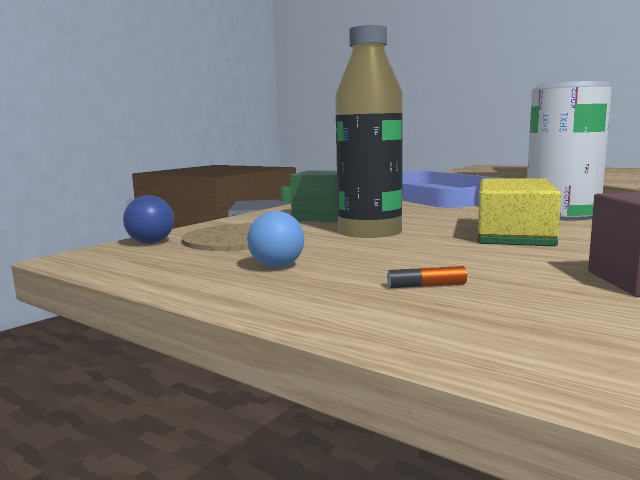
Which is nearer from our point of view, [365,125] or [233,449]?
[365,125]

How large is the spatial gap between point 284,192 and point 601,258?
2032mm

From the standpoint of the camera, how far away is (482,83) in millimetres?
2844

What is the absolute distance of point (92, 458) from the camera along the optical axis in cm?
166.4

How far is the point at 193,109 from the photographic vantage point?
3.437 metres

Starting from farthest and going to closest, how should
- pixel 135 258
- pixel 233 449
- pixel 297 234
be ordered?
pixel 233 449 > pixel 135 258 > pixel 297 234

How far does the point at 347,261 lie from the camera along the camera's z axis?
0.361m

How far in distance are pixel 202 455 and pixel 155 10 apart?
262.3 cm

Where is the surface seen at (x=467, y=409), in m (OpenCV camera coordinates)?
(0.051, 0.059, 0.183)

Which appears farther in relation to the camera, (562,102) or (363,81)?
(562,102)

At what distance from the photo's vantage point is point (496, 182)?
437mm

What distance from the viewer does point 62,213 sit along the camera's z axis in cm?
291.6

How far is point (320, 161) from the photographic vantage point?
3759 millimetres

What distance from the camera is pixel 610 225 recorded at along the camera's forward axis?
293 millimetres

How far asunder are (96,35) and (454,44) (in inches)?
78.41

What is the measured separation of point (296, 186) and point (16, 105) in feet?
8.955

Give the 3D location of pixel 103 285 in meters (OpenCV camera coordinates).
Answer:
(-0.133, 0.028, 0.322)

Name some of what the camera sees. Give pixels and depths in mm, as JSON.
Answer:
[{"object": "battery", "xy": [426, 277], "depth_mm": 296}, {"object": "sponge", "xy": [518, 212], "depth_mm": 386}]
